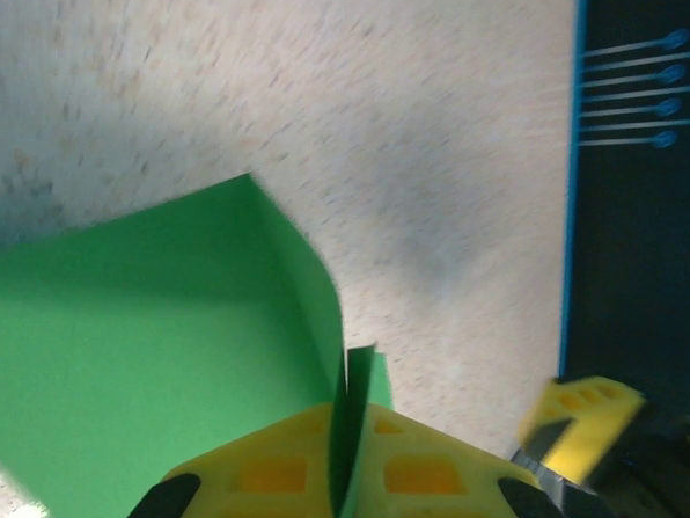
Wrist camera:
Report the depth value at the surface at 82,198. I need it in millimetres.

~142 mm

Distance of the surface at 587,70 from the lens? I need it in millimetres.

~582 mm

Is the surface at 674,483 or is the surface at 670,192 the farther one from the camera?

The surface at 670,192

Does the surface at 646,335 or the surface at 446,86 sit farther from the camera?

The surface at 646,335

